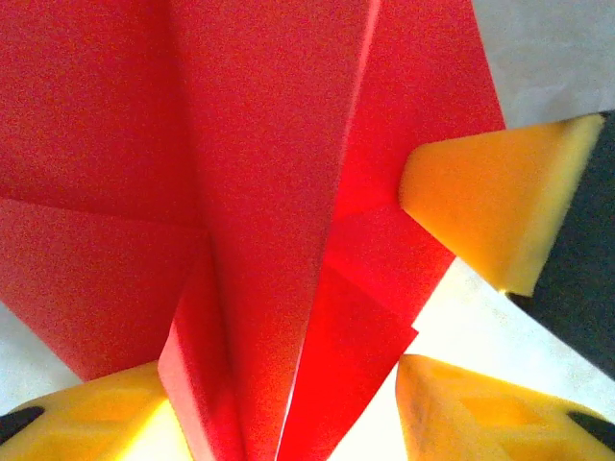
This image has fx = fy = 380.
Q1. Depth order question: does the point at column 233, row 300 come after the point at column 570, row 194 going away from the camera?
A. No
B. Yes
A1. B

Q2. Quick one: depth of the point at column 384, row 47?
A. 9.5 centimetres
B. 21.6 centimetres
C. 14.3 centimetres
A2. A

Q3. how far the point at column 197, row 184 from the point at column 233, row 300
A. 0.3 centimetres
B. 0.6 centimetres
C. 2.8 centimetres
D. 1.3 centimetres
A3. C

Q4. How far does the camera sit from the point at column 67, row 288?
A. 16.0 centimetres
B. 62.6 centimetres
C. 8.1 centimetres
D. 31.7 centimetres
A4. C

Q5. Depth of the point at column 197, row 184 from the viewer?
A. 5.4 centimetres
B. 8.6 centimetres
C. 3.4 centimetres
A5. B

